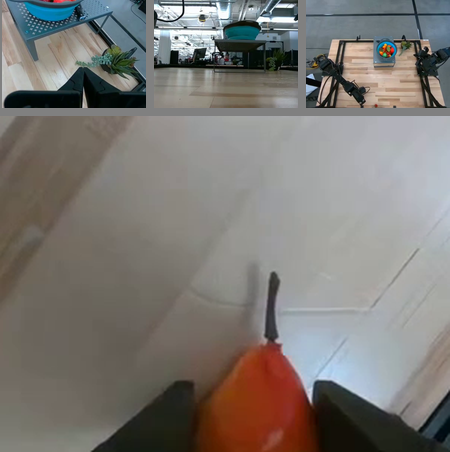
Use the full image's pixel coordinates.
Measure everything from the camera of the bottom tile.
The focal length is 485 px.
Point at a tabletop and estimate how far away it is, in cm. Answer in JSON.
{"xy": [33, 269], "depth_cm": 7.8}
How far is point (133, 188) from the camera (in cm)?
8.0
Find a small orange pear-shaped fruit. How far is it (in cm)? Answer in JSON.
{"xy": [254, 436], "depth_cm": 9.2}
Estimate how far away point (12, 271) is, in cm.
7.7
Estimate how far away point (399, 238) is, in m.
0.107
